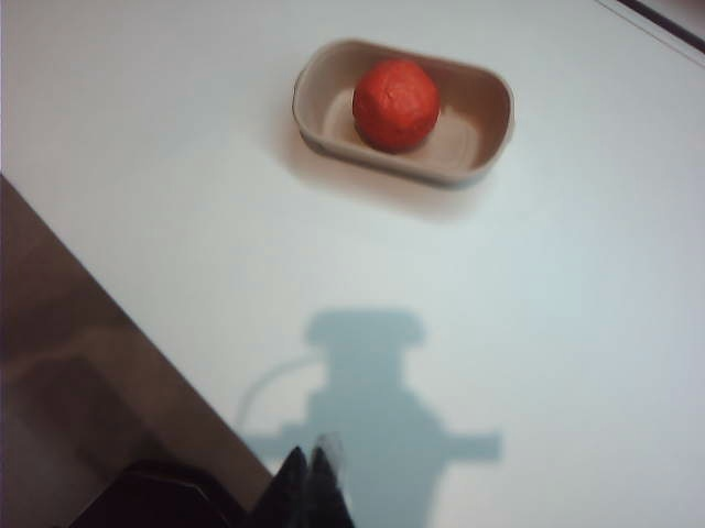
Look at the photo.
which farther the paper lunchbox or the spot at <207, 506> = The spot at <207, 506>
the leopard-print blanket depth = No leopard-print blanket visible
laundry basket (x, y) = Not in this picture
